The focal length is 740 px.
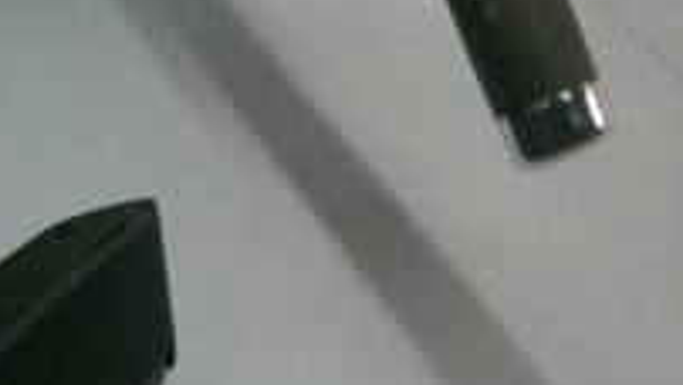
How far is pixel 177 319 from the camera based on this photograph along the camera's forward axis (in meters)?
0.20

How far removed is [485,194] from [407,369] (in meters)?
0.05

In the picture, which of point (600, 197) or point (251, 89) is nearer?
point (600, 197)

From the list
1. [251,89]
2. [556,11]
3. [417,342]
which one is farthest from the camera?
[251,89]

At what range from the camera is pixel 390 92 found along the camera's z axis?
22.4 centimetres

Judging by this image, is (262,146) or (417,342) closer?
(417,342)

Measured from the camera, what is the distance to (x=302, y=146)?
219 mm

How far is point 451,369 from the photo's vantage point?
0.583 feet

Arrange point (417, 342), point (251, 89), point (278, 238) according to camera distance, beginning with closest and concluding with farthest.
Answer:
point (417, 342), point (278, 238), point (251, 89)

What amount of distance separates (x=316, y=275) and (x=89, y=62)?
111 mm

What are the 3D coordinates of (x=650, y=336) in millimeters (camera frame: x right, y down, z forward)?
(76, 36, 172)

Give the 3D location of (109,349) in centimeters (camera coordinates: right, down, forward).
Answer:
(-2.4, 1.7, 8.4)

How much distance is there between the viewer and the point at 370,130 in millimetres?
219

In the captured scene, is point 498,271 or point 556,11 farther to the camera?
point 498,271

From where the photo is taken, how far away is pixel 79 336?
0.258 feet

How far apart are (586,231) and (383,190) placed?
0.187ft

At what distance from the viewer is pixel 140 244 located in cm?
9.1

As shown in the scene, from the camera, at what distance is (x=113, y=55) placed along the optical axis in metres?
0.25

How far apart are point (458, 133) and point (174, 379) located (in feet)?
0.33

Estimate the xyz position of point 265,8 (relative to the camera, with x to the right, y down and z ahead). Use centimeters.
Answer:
(-2.4, -6.1, 25.1)

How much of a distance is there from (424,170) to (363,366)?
58 mm

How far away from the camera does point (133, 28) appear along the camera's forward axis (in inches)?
10.09
